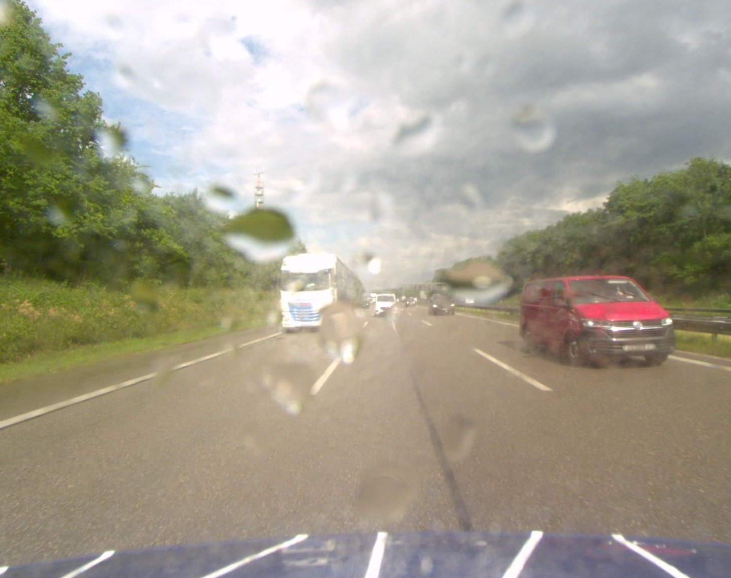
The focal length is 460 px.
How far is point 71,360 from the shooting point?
610 inches

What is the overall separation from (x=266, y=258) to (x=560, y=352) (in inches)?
2327

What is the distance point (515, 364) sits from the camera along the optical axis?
1064 cm

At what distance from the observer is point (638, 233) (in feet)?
195

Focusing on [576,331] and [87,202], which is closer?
[576,331]

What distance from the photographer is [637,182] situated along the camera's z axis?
60.1 m

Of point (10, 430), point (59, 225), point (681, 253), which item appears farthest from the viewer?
point (681, 253)

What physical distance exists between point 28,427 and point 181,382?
3.47m

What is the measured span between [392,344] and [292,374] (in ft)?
20.5

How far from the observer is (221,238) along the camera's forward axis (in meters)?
49.6

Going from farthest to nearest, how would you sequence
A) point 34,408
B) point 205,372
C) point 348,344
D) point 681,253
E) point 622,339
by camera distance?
1. point 681,253
2. point 348,344
3. point 205,372
4. point 622,339
5. point 34,408

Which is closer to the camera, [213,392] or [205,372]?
[213,392]

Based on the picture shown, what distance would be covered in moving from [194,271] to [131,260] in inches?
546

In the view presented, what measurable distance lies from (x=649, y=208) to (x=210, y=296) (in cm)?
5413

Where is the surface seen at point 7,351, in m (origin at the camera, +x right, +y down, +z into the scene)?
(-10.52, 1.86, 13.90)

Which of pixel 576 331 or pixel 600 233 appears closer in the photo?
pixel 576 331

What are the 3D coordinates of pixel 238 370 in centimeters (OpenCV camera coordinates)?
(-307, 201, 1122)

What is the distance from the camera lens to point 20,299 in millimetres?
16646

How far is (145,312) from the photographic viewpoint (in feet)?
75.9

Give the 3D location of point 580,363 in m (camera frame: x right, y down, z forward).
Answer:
(5.04, 1.74, 10.42)

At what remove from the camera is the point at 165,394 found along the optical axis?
8.58 meters

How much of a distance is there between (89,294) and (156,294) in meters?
6.19

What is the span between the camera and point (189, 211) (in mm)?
45268
